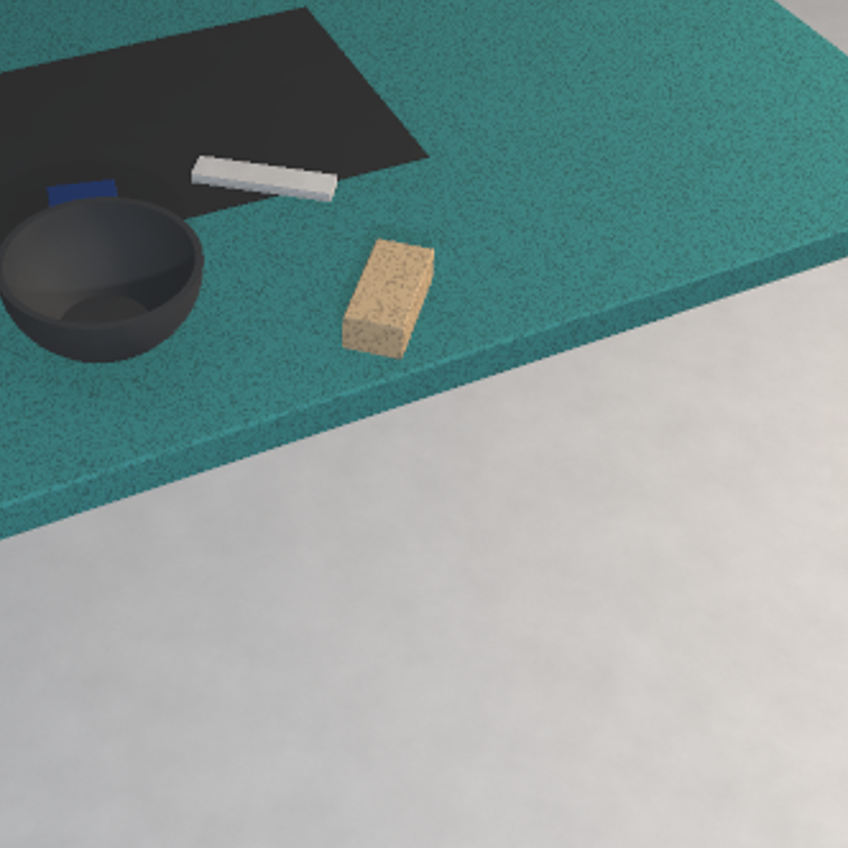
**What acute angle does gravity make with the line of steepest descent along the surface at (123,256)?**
36 degrees

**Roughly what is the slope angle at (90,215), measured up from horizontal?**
80 degrees

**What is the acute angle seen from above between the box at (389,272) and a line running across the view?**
76 degrees

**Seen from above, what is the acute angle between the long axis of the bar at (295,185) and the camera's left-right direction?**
10 degrees

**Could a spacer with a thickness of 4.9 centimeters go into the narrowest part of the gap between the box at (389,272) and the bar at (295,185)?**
yes

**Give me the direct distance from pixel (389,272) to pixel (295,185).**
12.8 centimeters

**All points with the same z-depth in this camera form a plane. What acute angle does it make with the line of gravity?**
45 degrees

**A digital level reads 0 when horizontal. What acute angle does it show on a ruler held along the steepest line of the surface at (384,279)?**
0 degrees

